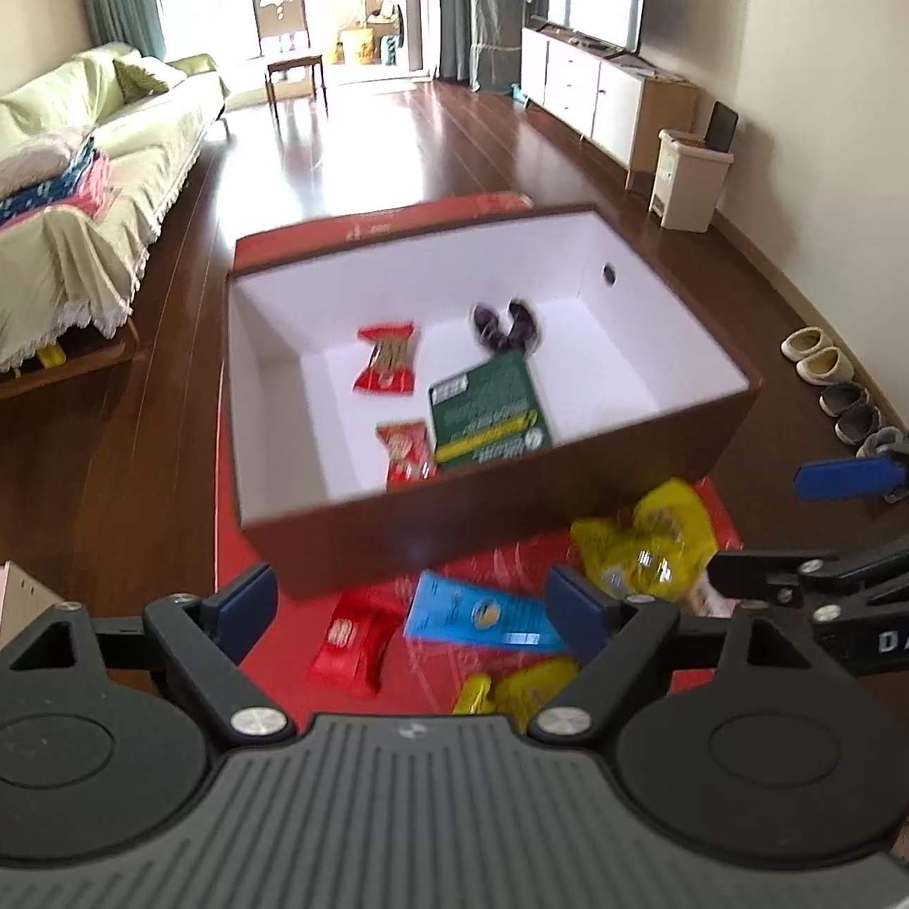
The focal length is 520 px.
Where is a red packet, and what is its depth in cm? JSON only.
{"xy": [388, 373], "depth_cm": 45.2}
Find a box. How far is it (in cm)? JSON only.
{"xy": [645, 399], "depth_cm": 43.4}
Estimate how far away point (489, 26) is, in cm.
270.5
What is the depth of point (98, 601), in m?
1.015
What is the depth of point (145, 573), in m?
1.061
